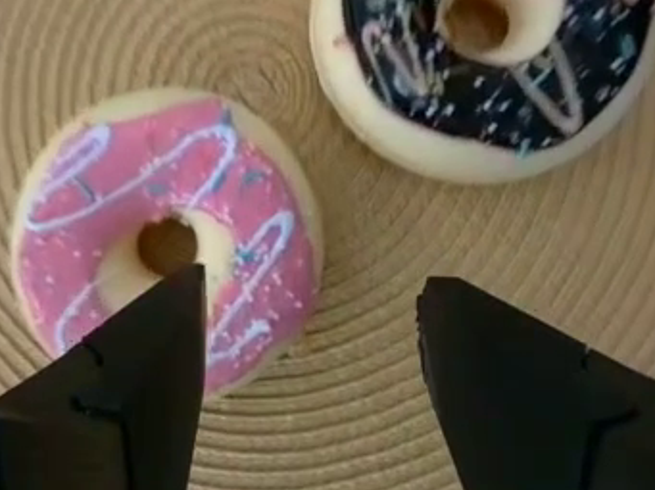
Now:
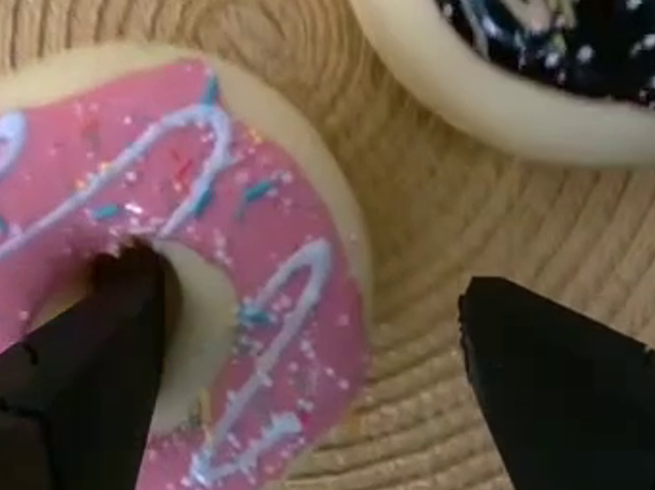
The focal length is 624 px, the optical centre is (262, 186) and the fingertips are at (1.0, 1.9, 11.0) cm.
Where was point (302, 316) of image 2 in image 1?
[274, 257]
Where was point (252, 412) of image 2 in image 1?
[239, 318]
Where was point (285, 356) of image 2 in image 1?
[262, 282]
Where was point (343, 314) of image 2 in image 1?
[300, 259]
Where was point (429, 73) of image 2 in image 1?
[359, 117]
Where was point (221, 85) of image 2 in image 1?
[232, 115]
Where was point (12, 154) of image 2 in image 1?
[101, 150]
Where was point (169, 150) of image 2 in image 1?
[198, 152]
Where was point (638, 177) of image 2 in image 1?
[484, 191]
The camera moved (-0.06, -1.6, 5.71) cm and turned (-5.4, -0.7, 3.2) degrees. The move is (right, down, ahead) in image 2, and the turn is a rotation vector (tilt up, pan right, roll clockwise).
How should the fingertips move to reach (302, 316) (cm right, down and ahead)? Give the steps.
In image 1: (274, 257)
Lens distortion: small
With the camera's turn undone = (274, 257) rotated by (5.4, 0.7, -3.2) degrees = (284, 197)
Disparity in y = 197 − 316 = -119 px
Pixels from centre = 197 − 186 = 11 px
Depth = (focal length × move down − pixels from centre × move ahead) / disparity = (624 × (-1.6) − 11 × 5.71) / (-119) = (-998.4 − 62.81) / (-119) = -1061.21 / (-119) = 8.9 cm
Right of the camera = (x − centre x) × depth / focal length = (302 − 262) × 8.9 / 624 = 0.6 cm
Down from the camera = (y − centre y) × depth / focal length = (316 − 186) × 8.9 / 624 = 1.9 cm
From the fingertips = (right, down, depth) − fingertips = (0.6, 1.9, 8.9) − (1.0, 1.9, 11.0) = (-0.4, 0.0, -2.1) cm
Between the fingers? yes
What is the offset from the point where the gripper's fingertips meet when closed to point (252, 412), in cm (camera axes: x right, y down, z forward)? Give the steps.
In image 1: (239, 318)
Lens distortion: small
With the camera's turn undone = (239, 318) rotated by (5.4, 0.7, -3.2) degrees = (253, 258)
Disparity in y = 258 − 412 = -154 px
Pixels from centre = 258 − 186 = 72 px
Depth = (focal length × move down − pixels from centre × move ahead) / disparity = (624 × (-1.6) − 72 × 5.71) / (-154) = (-998.4 − 411.12) / (-154) = -1409.52 / (-154) = 9.2 cm
Right of the camera = (x − centre x) × depth / focal length = (252 − 262) × 9.2 / 624 = -0.1 cm
Down from the camera = (y − centre y) × depth / focal length = (412 − 186) × 9.2 / 624 = 3.3 cm
From the fingertips = (right, down, depth) − fingertips = (-0.1, 3.3, 9.2) − (1.0, 1.9, 11.0) = (-1.1, 1.4, -1.8) cm
Between the fingers? yes
